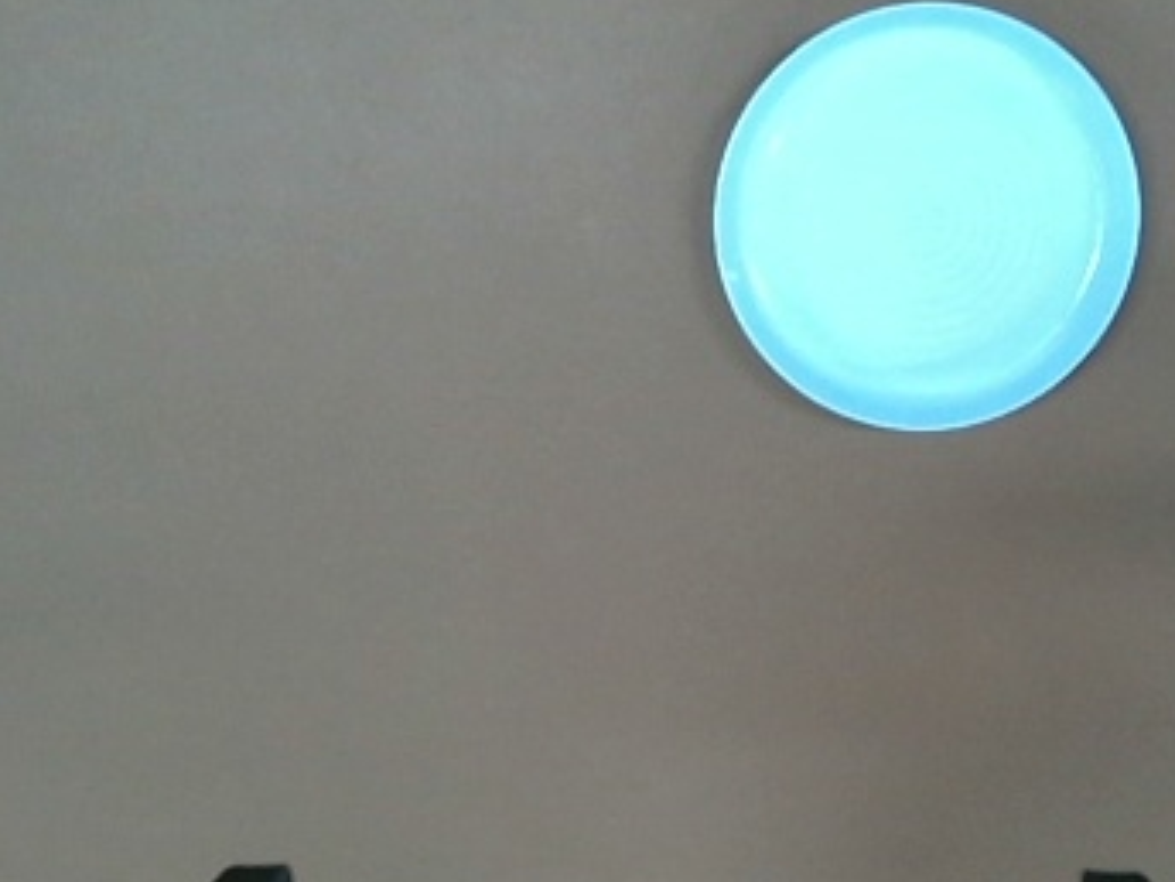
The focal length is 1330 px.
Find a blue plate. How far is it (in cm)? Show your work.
Location: (930, 172)
Edge pixels: (715, 217), (1139, 217)
Span in pixels = 1139 - 715 = 424 px
Real span ≈ 18.5 cm
Depth = focal length × real span / span in pixels = 1330 × 18.5 / 424 = 58.0 cm
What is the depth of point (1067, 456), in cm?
61.6
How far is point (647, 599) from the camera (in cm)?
64.1
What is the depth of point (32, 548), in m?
0.650
